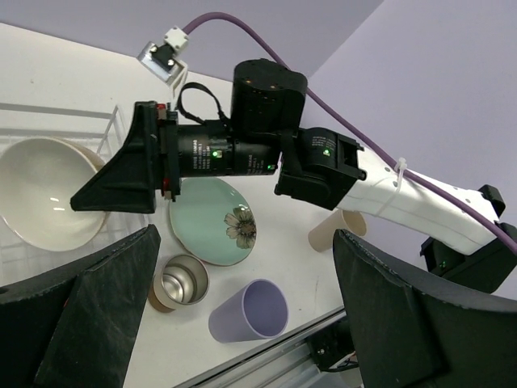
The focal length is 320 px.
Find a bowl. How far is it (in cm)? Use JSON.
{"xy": [44, 170], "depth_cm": 33.0}
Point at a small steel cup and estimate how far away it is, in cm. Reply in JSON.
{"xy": [182, 282], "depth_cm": 52.9}
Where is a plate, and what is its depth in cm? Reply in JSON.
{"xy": [211, 217], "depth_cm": 65.0}
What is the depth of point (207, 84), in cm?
88.3
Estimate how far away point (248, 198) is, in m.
0.75
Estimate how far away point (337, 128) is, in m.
1.02
